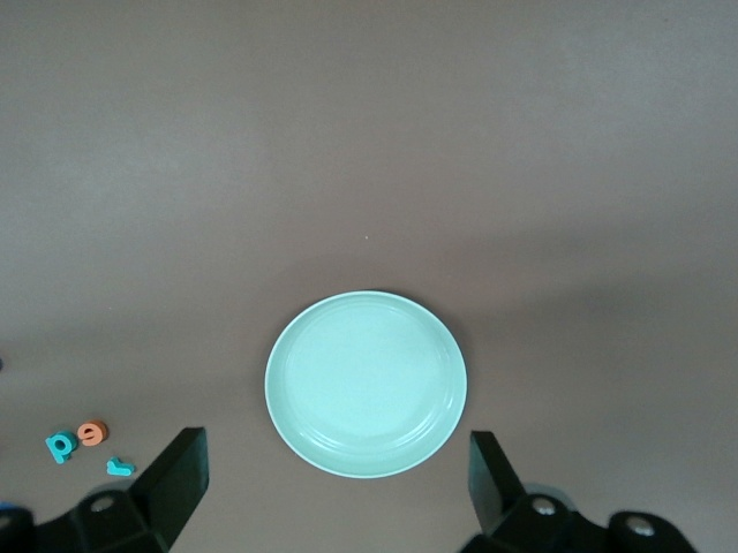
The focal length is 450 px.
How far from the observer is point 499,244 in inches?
16.99

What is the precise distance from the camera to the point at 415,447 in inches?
18.20

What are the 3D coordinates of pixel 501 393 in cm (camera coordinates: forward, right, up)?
(46.5, 13.5, -12.0)

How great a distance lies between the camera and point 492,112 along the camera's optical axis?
0.405 meters

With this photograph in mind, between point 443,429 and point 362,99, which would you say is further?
point 443,429

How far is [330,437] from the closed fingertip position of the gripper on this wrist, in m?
0.323

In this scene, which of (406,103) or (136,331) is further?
(136,331)

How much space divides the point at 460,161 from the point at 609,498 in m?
0.405

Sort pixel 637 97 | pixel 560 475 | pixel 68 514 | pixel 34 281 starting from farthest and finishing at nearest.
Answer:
pixel 560 475
pixel 34 281
pixel 637 97
pixel 68 514

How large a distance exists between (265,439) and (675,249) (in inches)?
18.05

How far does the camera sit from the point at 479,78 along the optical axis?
399 millimetres

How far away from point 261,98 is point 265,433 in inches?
13.26

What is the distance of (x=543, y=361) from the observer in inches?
18.00

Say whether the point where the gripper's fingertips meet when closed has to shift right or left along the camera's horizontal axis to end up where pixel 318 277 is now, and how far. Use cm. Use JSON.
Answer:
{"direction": "left", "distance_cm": 4.1}

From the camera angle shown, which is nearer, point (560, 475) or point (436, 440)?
point (436, 440)

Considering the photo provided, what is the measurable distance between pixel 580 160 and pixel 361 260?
226 mm

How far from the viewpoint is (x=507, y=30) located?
1.280 feet

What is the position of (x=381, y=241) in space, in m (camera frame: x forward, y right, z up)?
(0.431, 0.009, 0.036)

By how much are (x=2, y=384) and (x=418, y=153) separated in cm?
48.5

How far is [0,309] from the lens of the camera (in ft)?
1.454

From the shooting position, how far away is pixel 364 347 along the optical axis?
45.0cm

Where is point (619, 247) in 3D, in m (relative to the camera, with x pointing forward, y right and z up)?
(0.432, 0.241, 0.030)

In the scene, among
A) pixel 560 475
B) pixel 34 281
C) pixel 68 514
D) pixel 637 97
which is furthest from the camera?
pixel 560 475

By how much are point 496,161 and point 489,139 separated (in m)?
0.021

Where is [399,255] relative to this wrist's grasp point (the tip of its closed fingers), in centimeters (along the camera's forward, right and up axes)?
(27.0, 3.8, 8.2)

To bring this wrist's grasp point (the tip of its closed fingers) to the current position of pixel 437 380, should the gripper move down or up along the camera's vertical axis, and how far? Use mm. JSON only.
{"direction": "down", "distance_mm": 45}

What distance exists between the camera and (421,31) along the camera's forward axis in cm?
39.1
